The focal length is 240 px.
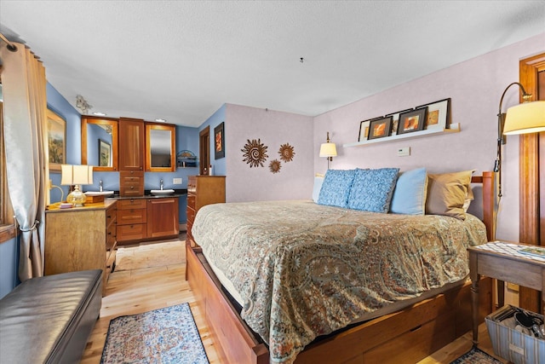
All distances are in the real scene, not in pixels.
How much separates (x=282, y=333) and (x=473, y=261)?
1505 mm

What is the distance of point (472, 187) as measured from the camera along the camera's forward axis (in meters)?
2.36

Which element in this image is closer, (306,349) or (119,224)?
(306,349)

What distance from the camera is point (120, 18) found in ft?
5.80

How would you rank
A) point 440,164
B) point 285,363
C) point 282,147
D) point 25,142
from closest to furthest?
1. point 285,363
2. point 25,142
3. point 440,164
4. point 282,147

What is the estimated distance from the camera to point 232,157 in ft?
12.4

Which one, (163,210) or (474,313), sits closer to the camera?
(474,313)

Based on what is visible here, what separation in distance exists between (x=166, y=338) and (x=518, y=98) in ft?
11.5

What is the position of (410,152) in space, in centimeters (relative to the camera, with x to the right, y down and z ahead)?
(168, -36, 290)

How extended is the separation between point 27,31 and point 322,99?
316 cm

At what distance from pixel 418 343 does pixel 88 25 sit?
331cm

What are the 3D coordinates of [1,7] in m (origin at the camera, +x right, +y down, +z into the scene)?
(-1.86, -1.20, 1.64)

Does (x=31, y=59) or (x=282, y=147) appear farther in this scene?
(x=282, y=147)

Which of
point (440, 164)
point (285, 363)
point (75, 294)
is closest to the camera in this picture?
point (285, 363)

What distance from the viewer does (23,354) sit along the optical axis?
40.1 inches

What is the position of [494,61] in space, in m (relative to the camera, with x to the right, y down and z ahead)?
(2.05, -1.11, 2.21)

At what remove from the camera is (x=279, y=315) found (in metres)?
1.03

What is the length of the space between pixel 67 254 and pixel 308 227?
241 cm

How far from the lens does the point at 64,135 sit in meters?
3.46

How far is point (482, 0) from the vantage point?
1.59m

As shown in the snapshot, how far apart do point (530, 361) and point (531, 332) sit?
17 centimetres

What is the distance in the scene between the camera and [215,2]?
5.28ft

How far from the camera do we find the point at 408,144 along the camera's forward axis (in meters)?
2.93
